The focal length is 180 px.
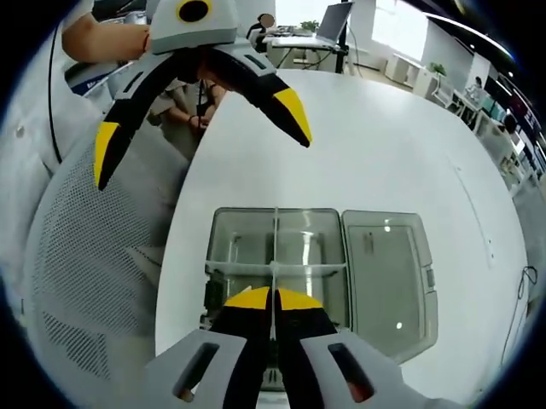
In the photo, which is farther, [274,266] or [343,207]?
[343,207]

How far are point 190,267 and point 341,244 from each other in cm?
15.8

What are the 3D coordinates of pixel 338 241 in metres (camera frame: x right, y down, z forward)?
(0.059, 0.030, 0.157)

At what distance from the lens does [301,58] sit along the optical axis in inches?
106.62

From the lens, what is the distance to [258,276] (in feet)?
0.56

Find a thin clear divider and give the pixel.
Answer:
(275, 239)

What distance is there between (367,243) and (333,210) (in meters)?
0.05

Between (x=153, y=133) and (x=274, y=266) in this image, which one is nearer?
(x=274, y=266)

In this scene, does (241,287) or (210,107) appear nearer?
(241,287)

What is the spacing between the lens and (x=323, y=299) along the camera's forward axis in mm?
157

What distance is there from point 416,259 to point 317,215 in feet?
0.42

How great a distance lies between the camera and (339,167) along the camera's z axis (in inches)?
9.75

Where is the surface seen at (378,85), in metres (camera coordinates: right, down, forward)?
(0.394, -0.465, 0.477)

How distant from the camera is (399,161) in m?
0.26

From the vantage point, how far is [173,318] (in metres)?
0.15

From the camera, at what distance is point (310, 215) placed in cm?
16.2

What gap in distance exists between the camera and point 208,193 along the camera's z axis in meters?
0.23

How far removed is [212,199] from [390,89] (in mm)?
730
